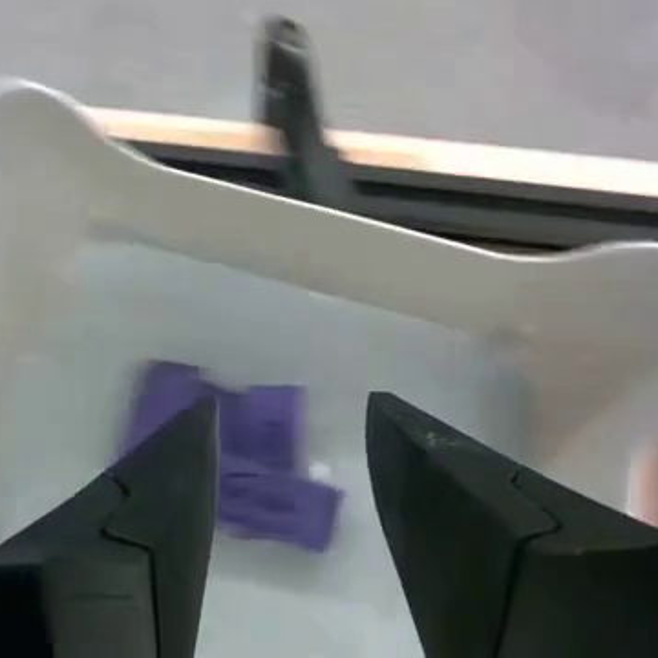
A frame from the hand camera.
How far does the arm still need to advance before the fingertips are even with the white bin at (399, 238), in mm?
66 mm
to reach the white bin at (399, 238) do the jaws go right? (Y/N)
Y
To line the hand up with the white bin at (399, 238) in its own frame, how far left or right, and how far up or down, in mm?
right by 31 mm, then up by 20 mm
